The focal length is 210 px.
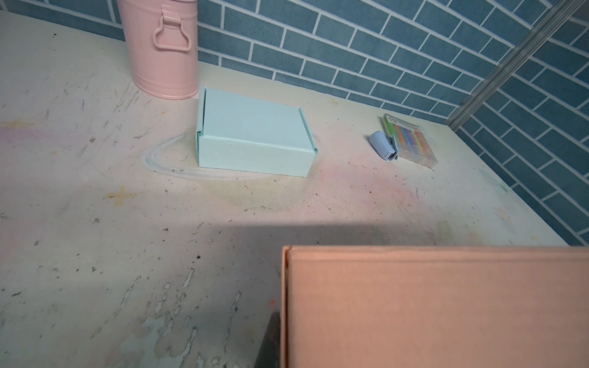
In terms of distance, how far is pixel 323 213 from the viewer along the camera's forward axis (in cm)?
27.7

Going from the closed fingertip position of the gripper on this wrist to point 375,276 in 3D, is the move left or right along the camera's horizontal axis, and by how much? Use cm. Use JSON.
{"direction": "right", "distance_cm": 3.1}

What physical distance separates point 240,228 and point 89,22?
1.565ft

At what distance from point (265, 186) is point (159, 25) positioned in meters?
0.222

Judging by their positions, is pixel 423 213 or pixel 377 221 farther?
pixel 423 213

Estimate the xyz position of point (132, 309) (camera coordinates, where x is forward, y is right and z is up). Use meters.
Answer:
(0.157, -0.117, -0.077)

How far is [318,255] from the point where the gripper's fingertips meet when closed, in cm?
4.0

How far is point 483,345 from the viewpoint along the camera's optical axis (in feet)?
0.202

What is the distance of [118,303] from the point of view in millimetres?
157

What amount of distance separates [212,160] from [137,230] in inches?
4.18

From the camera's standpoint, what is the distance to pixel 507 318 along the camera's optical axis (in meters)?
0.067

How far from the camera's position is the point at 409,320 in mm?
63

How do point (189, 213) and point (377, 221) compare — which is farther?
point (377, 221)

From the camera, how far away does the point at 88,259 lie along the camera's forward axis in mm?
167

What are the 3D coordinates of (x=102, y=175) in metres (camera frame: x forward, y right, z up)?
(0.213, -0.190, 0.025)

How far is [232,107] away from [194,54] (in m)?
0.107

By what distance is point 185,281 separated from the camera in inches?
7.07

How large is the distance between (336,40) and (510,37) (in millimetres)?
494

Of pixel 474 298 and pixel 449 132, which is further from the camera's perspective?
pixel 449 132

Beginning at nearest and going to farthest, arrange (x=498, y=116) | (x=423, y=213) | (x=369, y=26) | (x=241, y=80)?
1. (x=423, y=213)
2. (x=241, y=80)
3. (x=369, y=26)
4. (x=498, y=116)

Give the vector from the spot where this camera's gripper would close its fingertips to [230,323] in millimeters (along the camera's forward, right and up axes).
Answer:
(78, -45, -44)

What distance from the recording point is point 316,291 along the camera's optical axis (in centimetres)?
6.7

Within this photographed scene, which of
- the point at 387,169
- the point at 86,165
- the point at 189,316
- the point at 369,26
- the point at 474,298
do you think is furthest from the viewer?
the point at 369,26

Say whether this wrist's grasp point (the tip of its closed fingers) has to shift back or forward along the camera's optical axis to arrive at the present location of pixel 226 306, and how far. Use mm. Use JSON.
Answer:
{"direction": "forward", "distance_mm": 84}

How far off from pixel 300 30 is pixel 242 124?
0.326 meters

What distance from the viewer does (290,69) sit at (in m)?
0.504

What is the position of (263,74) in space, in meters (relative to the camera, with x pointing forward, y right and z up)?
(0.502, -0.057, 0.288)
